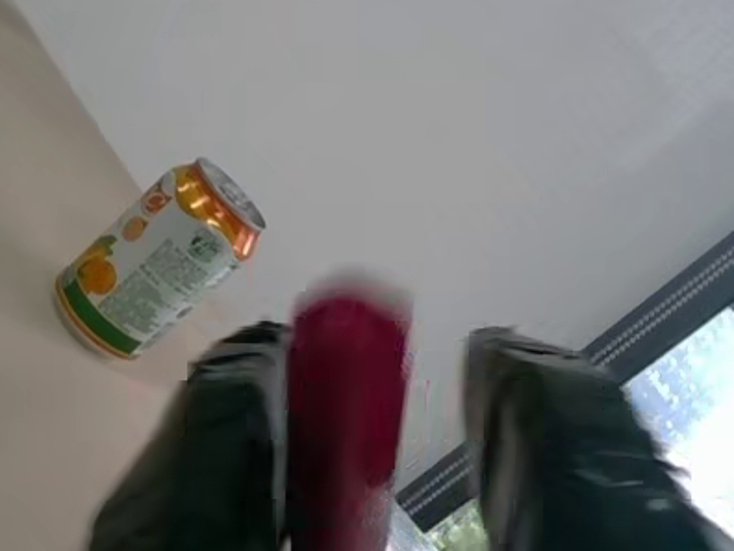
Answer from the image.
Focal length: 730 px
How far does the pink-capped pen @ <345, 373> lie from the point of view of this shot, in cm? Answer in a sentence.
In camera coordinates, the pink-capped pen @ <345, 373> has a depth of 8.0 cm.
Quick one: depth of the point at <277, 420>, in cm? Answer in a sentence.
Looking through the camera, the point at <277, 420> is about 8.1 cm away.
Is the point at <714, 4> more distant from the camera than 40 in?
no
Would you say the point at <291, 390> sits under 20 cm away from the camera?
yes
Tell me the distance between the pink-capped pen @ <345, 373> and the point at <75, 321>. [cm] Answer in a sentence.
The segment joining the pink-capped pen @ <345, 373> and the point at <75, 321> has a length of 29.9 cm.
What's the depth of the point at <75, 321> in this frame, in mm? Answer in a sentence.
Seen from the camera, the point at <75, 321> lies at a depth of 345 mm.
